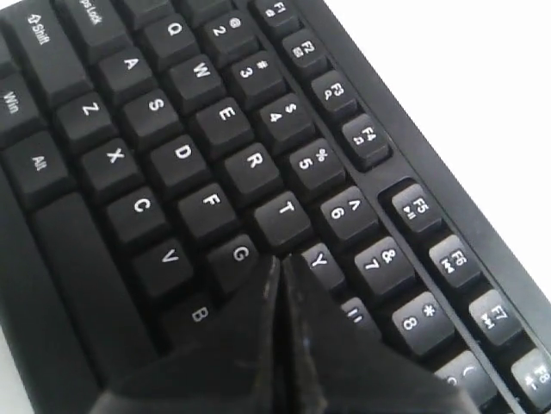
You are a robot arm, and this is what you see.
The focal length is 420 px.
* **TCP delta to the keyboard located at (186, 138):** 1.2 in left; 1.6 in up; 1.3 in forward
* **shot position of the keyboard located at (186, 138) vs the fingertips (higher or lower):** higher
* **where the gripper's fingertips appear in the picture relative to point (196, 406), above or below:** above
